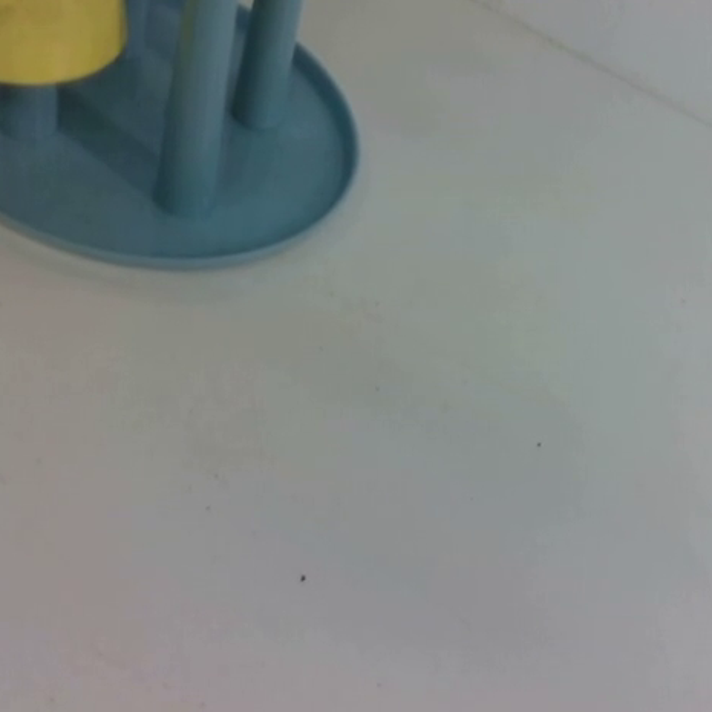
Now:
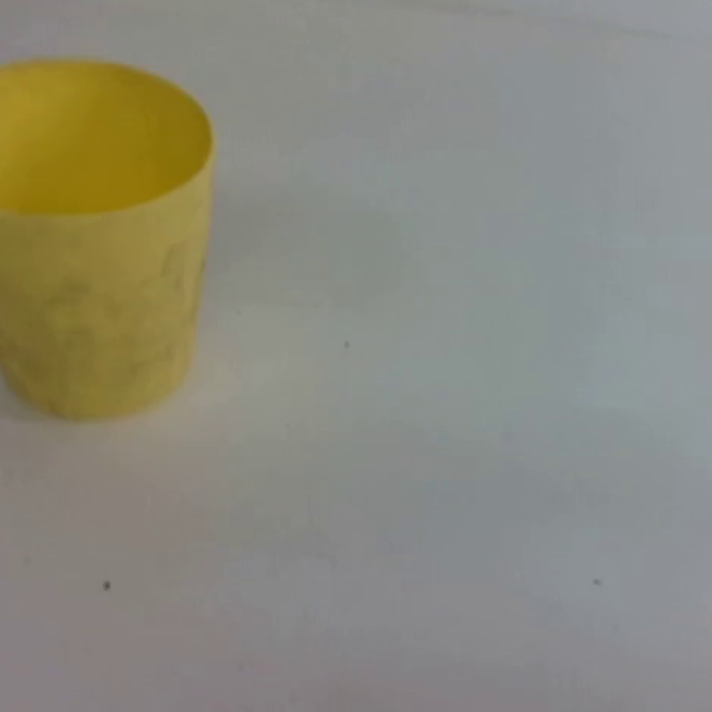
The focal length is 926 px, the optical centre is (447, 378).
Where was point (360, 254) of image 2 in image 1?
[580, 362]
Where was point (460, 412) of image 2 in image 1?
[613, 543]
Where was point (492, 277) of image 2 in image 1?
[683, 426]
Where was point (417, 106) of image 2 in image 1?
[677, 232]
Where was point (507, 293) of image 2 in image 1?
[691, 445]
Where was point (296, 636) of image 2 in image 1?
[423, 684]
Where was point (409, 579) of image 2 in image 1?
[524, 674]
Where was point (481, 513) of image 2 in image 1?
[599, 642]
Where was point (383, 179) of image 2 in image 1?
[623, 296]
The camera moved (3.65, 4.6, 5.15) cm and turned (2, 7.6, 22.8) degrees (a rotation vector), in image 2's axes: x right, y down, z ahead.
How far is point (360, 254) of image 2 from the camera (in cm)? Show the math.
Match in image 1: (580, 362)
Lens distortion: small
With the camera's turn undone = (580, 362) rotated by (-2, -7.6, -22.8) degrees = (449, 368)
Parallax in y = 368 - 254 = 114 px
Pixels from centre = 368 - 378 = -10 px
Depth = (focal length × move down - pixels from centre × move ahead) / parallax = (926 × 4.6 - (-10) × 5.15) / 114 = (4259.6 - (-51.5)) / 114 = 4311.1 / 114 = 37.8 cm
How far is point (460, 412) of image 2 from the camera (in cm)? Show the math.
Match in image 1: (613, 543)
Lens distortion: small
With the camera's turn undone = (613, 543) rotated by (-2, -7.6, -22.8) degrees = (548, 520)
Parallax in y = 520 - 412 = 108 px
Pixels from centre = 520 - 378 = 142 px
Depth = (focal length × move down - pixels from centre × move ahead) / parallax = (926 × 4.6 - 142 × 5.15) / 108 = (4259.6 - 731.3) / 108 = 3528.3 / 108 = 32.7 cm
